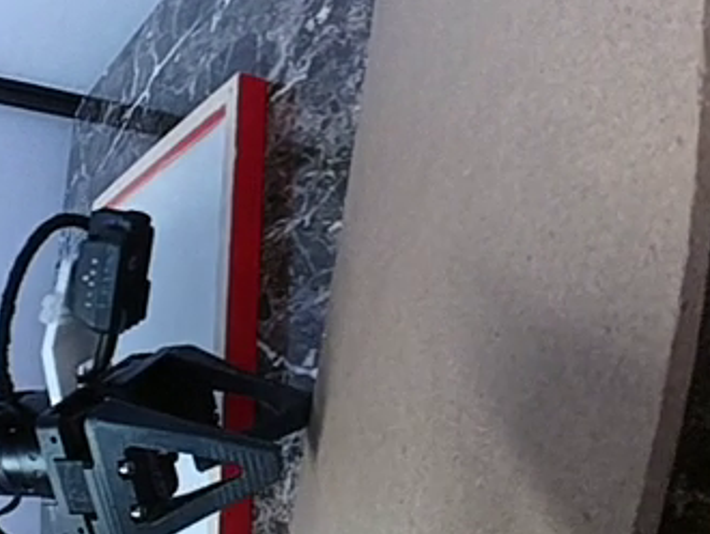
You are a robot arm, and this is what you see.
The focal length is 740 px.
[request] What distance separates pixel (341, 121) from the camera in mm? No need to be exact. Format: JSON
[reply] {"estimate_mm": 375}
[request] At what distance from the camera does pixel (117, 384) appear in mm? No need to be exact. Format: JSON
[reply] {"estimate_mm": 328}
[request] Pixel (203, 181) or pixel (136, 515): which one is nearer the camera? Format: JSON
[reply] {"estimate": "pixel (136, 515)"}
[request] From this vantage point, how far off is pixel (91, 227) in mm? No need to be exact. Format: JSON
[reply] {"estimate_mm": 316}
